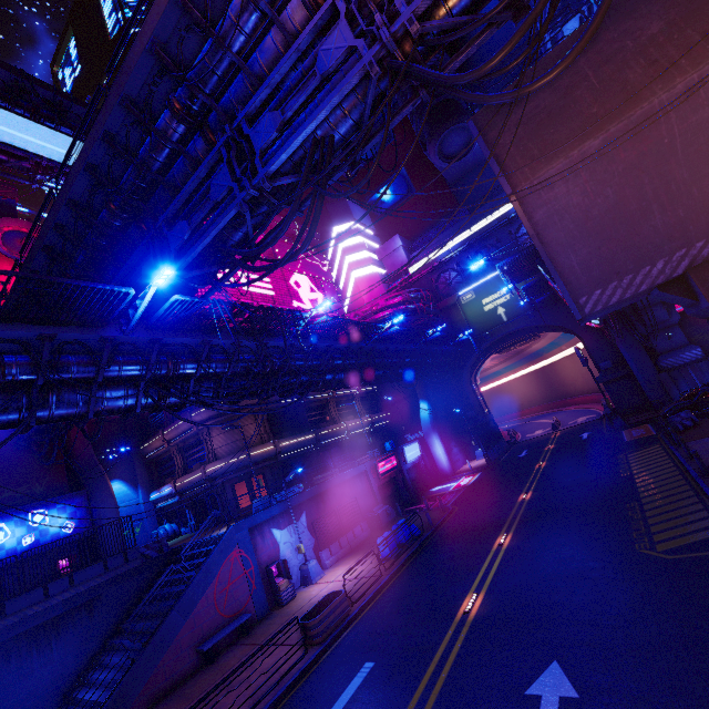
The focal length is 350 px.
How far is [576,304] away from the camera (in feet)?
37.0

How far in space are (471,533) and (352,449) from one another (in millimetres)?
21279

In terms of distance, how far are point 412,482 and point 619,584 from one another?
25.5 meters

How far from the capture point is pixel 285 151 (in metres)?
9.53

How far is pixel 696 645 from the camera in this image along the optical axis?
7531mm

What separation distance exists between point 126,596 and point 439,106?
50278 mm

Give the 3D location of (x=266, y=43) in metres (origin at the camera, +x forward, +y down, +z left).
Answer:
(10.25, -8.98, 2.55)

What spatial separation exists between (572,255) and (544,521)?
12.9 meters

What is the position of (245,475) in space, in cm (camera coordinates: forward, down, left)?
(2906, 994, 895)

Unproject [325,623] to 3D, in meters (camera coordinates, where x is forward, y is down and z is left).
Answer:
(13.44, 10.18, 1.11)

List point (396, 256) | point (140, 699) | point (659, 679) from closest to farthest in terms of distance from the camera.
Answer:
point (659, 679) → point (140, 699) → point (396, 256)

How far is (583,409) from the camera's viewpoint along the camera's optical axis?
163ft

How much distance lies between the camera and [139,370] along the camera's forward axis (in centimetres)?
1275

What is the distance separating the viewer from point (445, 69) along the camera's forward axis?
29.6 ft

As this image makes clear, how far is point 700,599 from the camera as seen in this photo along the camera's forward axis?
28.5ft

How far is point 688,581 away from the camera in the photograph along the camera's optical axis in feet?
31.0

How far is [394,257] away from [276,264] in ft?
135

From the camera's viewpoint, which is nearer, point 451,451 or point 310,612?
point 310,612

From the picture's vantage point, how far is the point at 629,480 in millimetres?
17875

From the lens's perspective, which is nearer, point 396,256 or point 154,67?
point 154,67

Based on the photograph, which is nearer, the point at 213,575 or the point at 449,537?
the point at 213,575

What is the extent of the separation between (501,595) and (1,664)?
20855 millimetres

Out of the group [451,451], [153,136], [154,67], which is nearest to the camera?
[154,67]
